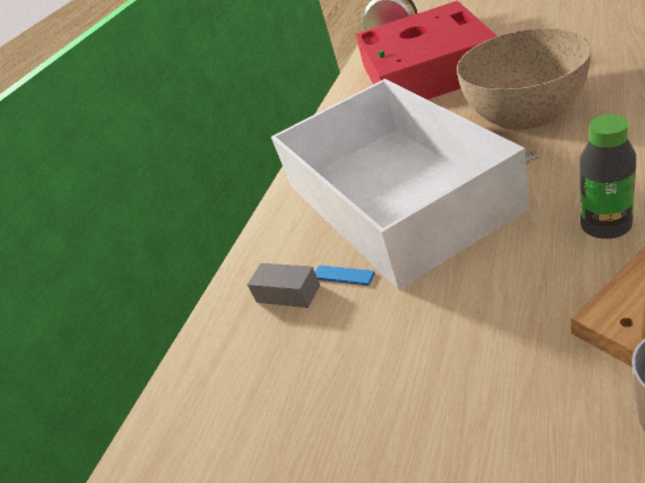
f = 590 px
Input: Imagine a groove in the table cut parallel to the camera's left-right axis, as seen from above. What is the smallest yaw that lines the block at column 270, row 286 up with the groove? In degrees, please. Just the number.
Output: 23
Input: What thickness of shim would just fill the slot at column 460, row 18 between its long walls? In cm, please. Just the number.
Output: 2
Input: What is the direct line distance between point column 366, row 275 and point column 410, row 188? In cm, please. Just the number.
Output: 14
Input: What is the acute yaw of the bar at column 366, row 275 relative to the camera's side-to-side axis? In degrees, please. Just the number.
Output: 26
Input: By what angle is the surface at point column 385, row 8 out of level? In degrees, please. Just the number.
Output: 90
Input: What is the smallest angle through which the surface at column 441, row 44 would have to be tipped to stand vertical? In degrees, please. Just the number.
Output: 90
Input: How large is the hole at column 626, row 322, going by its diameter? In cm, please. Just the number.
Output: 1
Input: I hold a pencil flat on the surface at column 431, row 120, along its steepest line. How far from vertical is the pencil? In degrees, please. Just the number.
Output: 0
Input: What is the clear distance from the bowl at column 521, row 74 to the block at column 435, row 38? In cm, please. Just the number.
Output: 3
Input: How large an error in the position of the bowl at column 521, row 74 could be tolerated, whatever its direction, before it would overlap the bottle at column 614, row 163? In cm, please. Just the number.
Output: 14
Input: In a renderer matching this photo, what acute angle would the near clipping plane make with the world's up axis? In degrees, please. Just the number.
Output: 37
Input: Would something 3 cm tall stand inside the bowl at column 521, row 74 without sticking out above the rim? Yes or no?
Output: Yes.
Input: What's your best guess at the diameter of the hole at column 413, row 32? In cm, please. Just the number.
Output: 4
